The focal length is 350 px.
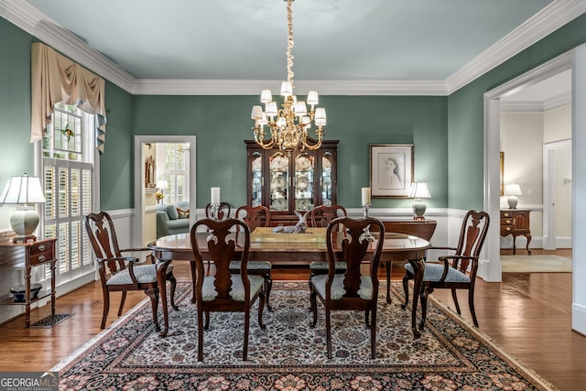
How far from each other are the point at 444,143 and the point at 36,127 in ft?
17.8

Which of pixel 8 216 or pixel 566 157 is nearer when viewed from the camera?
pixel 8 216

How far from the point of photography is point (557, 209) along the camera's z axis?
673cm

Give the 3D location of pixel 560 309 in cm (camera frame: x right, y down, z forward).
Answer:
(261, 111, 338)

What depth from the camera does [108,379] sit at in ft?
6.91

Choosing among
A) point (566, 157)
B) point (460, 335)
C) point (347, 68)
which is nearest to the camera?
point (460, 335)

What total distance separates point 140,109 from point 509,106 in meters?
6.67

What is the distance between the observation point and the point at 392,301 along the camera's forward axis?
3.55 meters

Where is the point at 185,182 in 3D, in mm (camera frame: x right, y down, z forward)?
(-2776, -331, 8945)

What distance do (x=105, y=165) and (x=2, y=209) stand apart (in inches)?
69.4

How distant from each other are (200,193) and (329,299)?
3.65 meters

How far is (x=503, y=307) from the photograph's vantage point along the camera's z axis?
3.44 meters

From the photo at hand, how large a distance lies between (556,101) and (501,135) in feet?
3.35

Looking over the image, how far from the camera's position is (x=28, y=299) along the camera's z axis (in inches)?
115

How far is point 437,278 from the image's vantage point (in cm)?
280

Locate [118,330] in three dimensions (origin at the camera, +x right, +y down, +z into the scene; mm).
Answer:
(-1429, 1103, 2840)

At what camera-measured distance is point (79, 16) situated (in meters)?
3.45

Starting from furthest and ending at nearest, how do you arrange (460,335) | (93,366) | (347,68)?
(347,68) → (460,335) → (93,366)

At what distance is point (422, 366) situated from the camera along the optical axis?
7.39 ft

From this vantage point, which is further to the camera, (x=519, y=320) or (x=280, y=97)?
(x=280, y=97)

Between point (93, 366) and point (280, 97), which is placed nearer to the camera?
point (93, 366)

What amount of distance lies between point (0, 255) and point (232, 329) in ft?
6.70

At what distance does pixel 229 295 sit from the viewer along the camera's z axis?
7.84 ft
